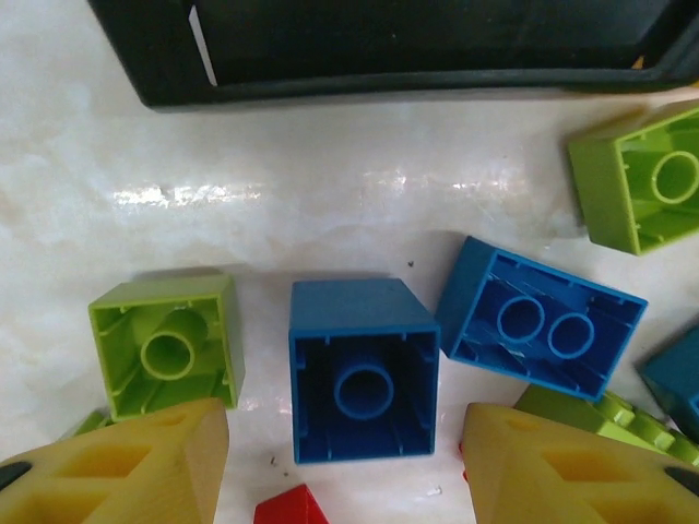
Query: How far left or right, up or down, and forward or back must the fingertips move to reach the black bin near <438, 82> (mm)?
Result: right 19, up 67 and forward 27
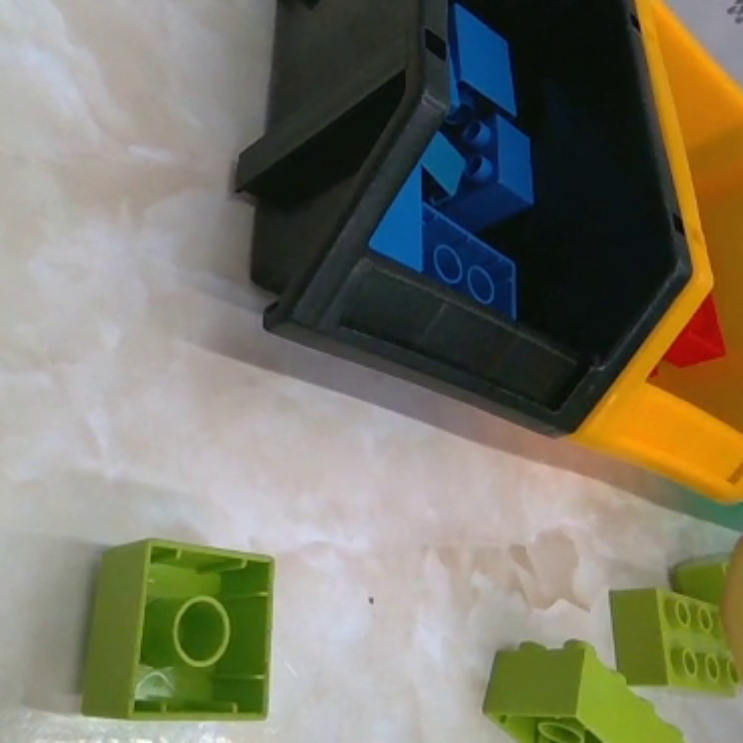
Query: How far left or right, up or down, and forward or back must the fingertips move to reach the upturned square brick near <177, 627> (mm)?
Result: left 30, down 56 and forward 39
